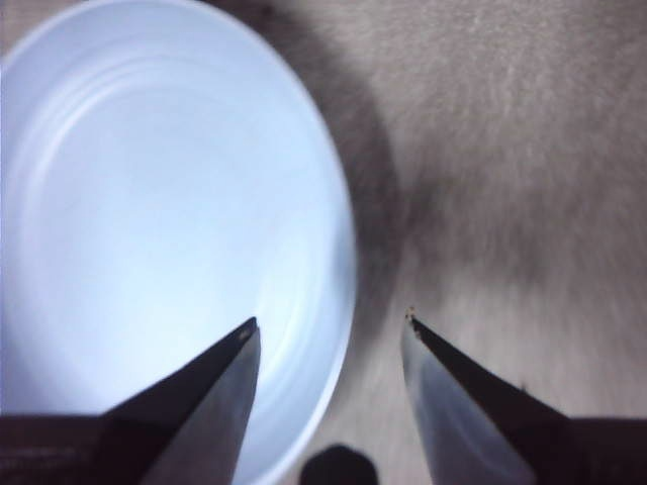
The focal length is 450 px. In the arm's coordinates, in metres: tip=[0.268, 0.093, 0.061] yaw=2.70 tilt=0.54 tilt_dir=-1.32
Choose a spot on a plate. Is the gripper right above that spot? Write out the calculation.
Plate: pixel (176, 206)
Spot straight below the gripper: (380, 325)
Offset right in the picture ~ -0.086 m
Offset up in the picture ~ 0.046 m
Picture right, in the arm's axes = (cos(yaw), sin(yaw)) = (cos(2.70), sin(2.70)) = (-0.904, 0.427)
Picture up, in the arm's axes = (-sin(yaw), cos(yaw)) = (-0.427, -0.904)
Move = offset right * picture right + offset up * picture up = -0.086 * (-0.904, 0.427) + 0.046 * (-0.427, -0.904) = (0.058, -0.078) m
Goal = tip + move = (0.268, 0.093) + (0.058, -0.078) = (0.326, 0.015) m
Length of the move = sqrt(0.058**2 + (-0.078)**2) = 0.097 m
Lined up (within 0.02 m)? 0.097 >= 0.02, so no
